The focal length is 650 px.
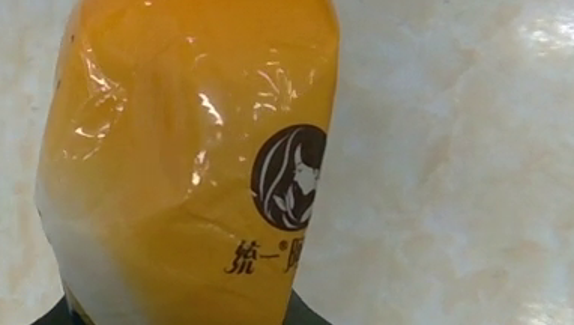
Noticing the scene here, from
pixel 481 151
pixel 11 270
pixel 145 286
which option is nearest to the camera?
pixel 145 286

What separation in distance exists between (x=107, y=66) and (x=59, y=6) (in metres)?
0.28

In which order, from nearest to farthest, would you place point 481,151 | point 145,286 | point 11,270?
point 145,286 → point 481,151 → point 11,270

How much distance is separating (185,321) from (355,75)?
0.696 ft

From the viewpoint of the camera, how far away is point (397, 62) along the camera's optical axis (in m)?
0.28

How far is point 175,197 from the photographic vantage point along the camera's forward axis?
77 millimetres

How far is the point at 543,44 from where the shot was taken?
265 mm

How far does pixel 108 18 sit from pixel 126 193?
0.02m

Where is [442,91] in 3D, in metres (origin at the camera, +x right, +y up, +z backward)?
(0.060, 0.028, -0.272)

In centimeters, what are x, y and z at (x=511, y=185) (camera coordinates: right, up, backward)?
(8.3, -0.9, -26.0)

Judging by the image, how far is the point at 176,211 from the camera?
0.253 ft

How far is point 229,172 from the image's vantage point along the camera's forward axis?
0.08m

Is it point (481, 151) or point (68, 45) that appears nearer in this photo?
point (68, 45)

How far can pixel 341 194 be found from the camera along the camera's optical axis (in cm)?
27.7

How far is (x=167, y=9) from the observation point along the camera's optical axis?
0.08 metres

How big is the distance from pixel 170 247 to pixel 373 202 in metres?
0.20

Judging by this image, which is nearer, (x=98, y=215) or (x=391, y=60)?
(x=98, y=215)

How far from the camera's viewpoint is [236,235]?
3.09 inches

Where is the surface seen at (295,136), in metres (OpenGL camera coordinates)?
(0.001, 0.003, -0.080)

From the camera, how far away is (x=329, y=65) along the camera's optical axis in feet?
0.28

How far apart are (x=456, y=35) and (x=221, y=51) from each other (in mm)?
211

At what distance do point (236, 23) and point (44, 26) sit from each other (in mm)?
285

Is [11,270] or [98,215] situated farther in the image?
[11,270]
